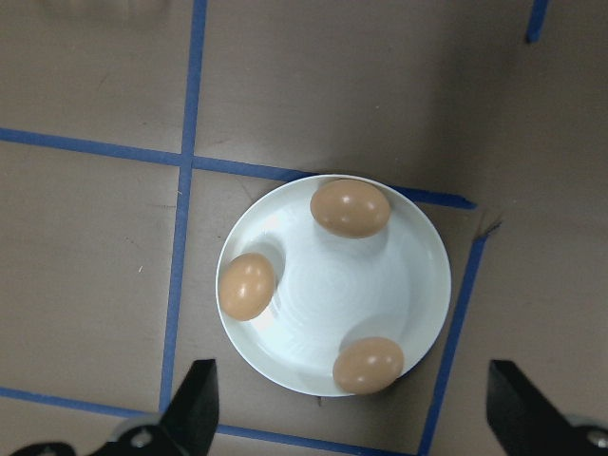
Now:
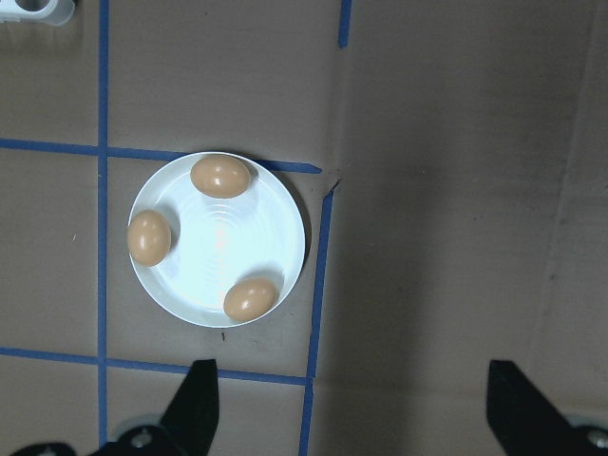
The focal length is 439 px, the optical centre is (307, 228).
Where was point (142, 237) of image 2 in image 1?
[244, 285]
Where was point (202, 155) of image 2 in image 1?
[327, 178]
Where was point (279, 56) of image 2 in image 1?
[441, 51]
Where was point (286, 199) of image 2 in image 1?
[428, 243]
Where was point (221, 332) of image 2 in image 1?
[319, 396]
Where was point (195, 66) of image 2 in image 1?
[323, 56]
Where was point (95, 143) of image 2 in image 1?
[177, 150]
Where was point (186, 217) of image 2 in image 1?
[294, 256]
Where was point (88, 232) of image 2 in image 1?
[159, 263]
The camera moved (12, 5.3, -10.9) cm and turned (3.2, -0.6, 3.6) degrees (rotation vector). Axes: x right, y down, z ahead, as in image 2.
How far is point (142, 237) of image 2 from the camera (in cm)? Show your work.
Same point in image 1: (244, 285)
Lens distortion: small
Corrected for the turn = (244, 285) rotated by (-3.2, 0.6, -3.6) degrees = (253, 314)
Shift in x = 253 - 142 = 111 px
Pixels from centre = 253 - 307 = -54 px
Depth = (focal length * move right - pixels from centre * move ahead) / shift = (439 * 12 - (-54) * (-10.9)) / 111 = (5268 - 588.6) / 111 = 4679.4 / 111 = 42.2 cm
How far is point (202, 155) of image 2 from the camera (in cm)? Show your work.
Same point in image 1: (327, 178)
Lens distortion: small
Corrected for the turn = (327, 178) rotated by (-3.2, 0.6, -3.6) degrees = (329, 201)
Shift in x = 329 - 202 = 127 px
Pixels from centre = 329 - 307 = 22 px
Depth = (focal length * move right - pixels from centre * move ahead) / shift = (439 * 12 - 22 * (-10.9)) / 127 = (5268 - (-239.8)) / 127 = 5507.8 / 127 = 43.4 cm
